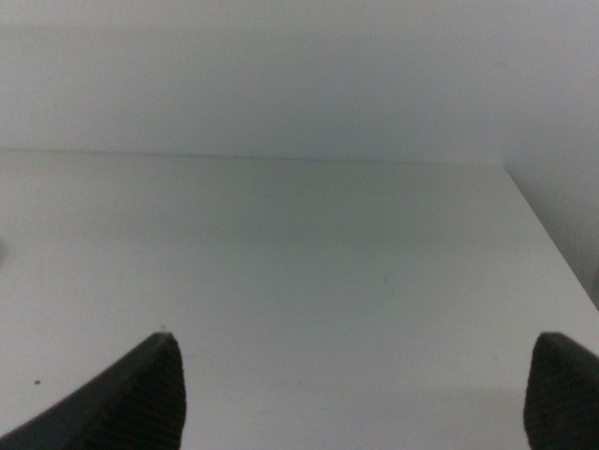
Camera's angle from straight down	62 deg
